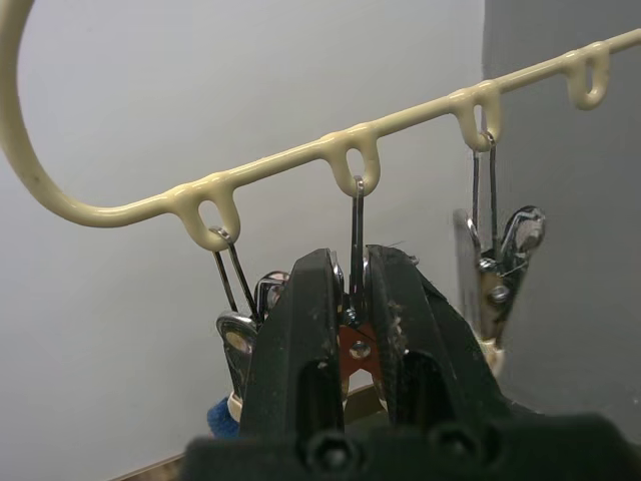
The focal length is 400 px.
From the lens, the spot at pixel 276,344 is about 7 centimetres away.
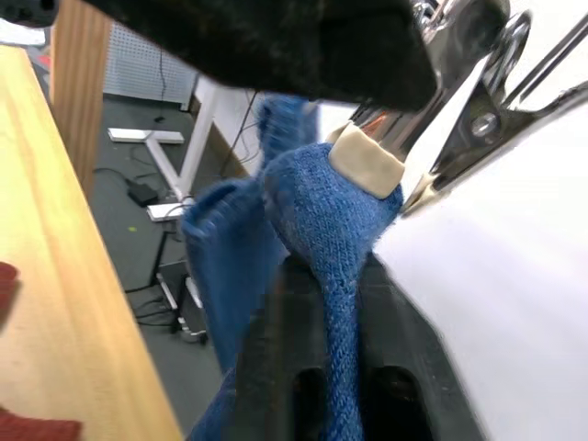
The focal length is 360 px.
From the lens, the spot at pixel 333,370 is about 6 centimetres away.
